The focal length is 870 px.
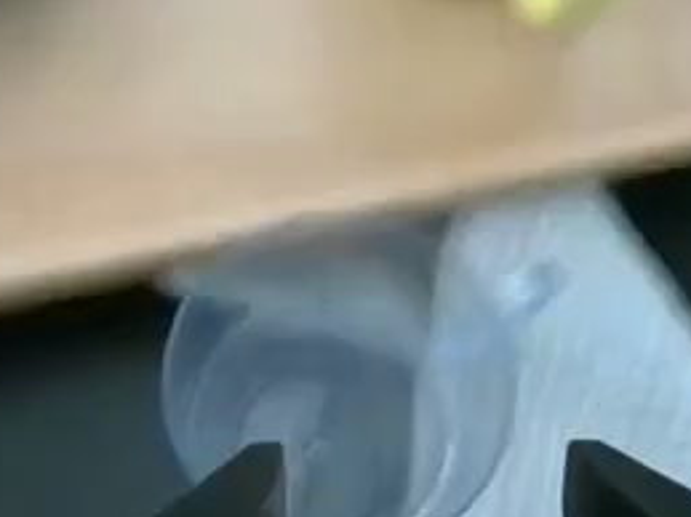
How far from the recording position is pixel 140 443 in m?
0.239

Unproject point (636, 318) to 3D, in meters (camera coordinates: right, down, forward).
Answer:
(0.084, 0.018, 0.249)

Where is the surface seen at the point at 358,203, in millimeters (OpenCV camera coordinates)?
(4, -14, 233)

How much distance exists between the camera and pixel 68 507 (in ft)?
0.755

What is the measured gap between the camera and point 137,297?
0.844 ft

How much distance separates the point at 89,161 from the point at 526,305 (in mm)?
131

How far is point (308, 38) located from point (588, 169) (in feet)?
0.289

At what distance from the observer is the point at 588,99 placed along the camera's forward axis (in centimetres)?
25.4

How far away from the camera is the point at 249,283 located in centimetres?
23.2

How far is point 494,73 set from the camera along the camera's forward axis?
254 mm

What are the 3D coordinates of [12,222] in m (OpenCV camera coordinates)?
(-0.084, -0.009, 0.219)

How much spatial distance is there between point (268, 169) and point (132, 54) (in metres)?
0.050

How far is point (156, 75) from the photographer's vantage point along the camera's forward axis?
240mm

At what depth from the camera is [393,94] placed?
0.810 ft

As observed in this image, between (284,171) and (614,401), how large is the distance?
11.4cm

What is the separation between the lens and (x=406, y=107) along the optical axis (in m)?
0.246

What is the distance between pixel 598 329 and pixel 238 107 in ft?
0.394

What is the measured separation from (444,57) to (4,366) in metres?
0.154
